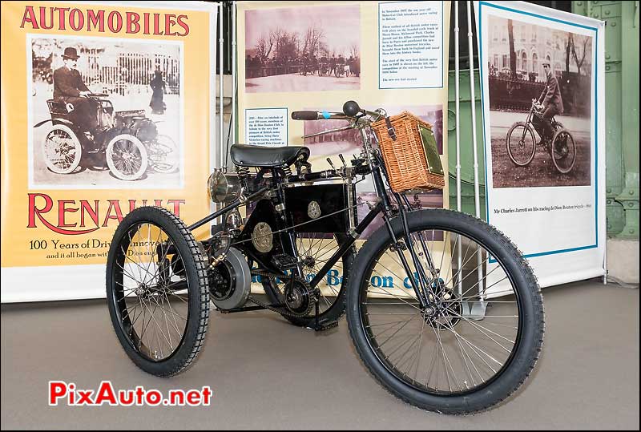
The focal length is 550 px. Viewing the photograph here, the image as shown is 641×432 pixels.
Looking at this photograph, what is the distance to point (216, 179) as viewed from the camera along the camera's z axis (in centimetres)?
252

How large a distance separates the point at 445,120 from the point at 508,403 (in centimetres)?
178

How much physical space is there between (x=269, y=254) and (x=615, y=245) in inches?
115

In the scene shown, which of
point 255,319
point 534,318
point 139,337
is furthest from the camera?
point 255,319

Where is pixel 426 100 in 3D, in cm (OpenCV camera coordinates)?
(63, -69, 327)

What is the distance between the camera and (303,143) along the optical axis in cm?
345

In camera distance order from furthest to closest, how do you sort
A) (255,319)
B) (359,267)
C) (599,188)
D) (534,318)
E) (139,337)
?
(599,188) > (255,319) > (139,337) > (359,267) > (534,318)

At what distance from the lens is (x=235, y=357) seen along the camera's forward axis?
98.9 inches

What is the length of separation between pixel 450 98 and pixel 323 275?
2.78 meters

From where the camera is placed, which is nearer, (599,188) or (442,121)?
(442,121)

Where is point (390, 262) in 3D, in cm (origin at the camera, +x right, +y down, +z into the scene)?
(44, 29, 345)

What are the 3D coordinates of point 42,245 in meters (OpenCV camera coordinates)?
(-1.71, 0.18, 3.36)

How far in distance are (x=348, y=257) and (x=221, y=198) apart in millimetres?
676

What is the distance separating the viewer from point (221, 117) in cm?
350

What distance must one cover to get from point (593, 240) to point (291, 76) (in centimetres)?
242

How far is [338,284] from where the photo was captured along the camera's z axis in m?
3.42

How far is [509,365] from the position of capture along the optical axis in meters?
1.71

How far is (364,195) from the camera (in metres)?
3.40

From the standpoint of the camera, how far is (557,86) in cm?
367

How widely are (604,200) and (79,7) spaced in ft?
12.3

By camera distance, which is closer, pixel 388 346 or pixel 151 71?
pixel 388 346

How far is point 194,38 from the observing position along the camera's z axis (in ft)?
11.4

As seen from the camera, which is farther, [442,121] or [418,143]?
[442,121]
